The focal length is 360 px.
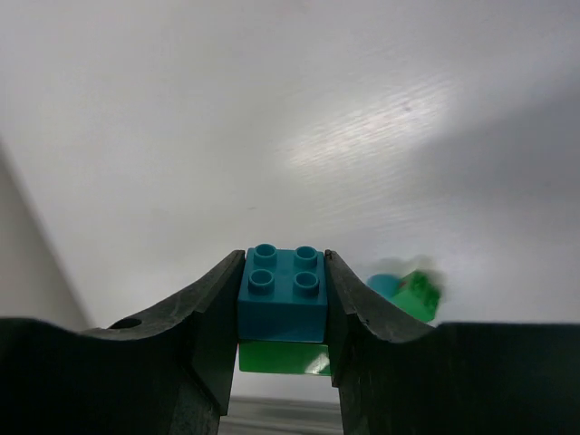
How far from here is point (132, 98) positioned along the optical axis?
1.216ft

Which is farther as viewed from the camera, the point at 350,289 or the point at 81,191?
the point at 81,191

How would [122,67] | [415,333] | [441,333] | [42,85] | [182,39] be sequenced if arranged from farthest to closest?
[42,85], [122,67], [182,39], [415,333], [441,333]

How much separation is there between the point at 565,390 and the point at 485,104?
0.245 metres

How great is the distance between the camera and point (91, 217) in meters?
0.476

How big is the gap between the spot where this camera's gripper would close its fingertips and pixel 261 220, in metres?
0.202

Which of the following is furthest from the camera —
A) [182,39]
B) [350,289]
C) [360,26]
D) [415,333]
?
[182,39]

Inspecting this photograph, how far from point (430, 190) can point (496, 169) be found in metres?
0.046

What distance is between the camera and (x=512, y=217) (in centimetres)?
24.9

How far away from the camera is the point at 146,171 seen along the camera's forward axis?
39.8cm

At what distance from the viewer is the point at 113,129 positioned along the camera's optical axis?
0.399m

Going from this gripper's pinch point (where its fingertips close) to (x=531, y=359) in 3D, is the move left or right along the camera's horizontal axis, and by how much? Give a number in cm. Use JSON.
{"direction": "right", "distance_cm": 2.7}

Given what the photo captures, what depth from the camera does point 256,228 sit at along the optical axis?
35.5 centimetres

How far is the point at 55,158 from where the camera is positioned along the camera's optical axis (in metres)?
0.467

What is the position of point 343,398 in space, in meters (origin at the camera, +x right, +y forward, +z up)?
(0.010, 0.080, -0.042)

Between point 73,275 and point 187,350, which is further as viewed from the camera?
point 73,275

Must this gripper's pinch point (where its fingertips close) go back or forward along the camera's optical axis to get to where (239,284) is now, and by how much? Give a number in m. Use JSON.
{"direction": "back", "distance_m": 0.020}

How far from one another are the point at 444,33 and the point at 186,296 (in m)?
0.233

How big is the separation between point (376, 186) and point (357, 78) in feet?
0.275

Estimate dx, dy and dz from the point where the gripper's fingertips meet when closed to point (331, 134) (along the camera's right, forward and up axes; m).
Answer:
(0.033, 0.140, 0.084)

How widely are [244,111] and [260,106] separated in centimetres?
1.8

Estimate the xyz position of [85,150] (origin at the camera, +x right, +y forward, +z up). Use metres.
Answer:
(-0.262, 0.434, 0.079)

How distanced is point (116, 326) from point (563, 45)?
0.266 m

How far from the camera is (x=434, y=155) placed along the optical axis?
0.259 metres

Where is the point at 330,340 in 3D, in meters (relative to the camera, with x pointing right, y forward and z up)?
(0.011, 0.117, -0.041)

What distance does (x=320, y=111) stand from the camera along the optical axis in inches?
11.28

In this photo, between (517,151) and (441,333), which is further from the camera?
(517,151)
